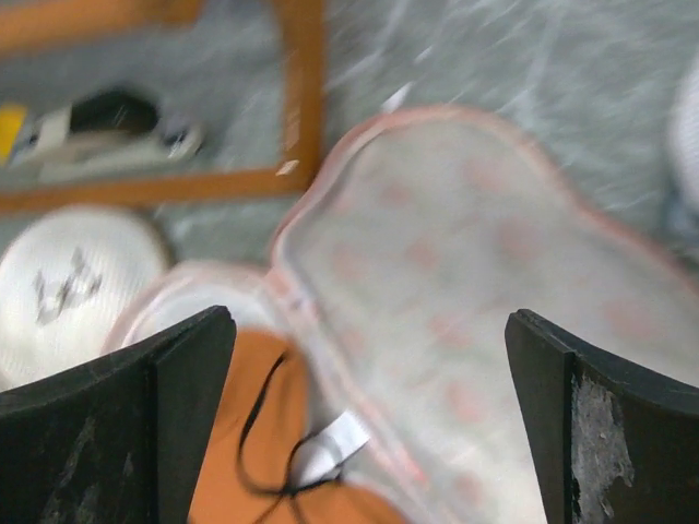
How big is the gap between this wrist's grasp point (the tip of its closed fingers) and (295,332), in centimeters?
16.5

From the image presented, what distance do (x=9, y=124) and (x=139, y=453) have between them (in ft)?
1.378

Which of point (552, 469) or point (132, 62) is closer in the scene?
point (552, 469)

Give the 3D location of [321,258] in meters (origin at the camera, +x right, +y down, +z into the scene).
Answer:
(-0.019, -0.003, 0.333)

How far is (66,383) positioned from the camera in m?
0.089

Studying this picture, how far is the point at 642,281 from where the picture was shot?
0.844ft

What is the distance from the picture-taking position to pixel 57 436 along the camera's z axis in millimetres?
73

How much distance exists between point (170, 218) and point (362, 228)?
0.527 feet

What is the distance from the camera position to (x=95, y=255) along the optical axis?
374 millimetres

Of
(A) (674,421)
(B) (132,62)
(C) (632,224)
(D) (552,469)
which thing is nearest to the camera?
(A) (674,421)

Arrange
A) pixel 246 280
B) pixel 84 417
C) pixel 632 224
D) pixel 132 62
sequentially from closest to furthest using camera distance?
pixel 84 417 → pixel 632 224 → pixel 246 280 → pixel 132 62

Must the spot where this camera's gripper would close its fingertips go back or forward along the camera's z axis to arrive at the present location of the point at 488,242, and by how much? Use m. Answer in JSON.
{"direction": "forward", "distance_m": 0.143}

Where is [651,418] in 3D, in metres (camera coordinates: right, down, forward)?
(0.043, 0.022, 0.064)

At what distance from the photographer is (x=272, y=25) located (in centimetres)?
37.0

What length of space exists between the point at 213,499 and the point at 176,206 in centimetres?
21.5

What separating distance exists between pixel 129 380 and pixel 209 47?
0.362 meters

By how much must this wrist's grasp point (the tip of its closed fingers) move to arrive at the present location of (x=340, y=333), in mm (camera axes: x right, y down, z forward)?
(-12, 30, 168)

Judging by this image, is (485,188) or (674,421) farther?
(485,188)

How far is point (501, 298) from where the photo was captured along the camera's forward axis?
11.24 inches

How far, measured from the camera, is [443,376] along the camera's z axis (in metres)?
0.292

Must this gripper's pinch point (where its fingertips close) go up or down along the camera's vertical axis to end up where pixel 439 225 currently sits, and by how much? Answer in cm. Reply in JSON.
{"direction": "up", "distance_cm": 4.2}

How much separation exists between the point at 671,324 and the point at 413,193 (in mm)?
171

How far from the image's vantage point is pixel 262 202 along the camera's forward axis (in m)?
0.356

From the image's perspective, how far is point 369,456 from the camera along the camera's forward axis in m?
0.292

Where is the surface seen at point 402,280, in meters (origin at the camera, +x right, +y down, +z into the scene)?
(0.035, 0.012, 0.310)

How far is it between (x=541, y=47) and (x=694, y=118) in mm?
102

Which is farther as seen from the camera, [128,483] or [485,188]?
[485,188]
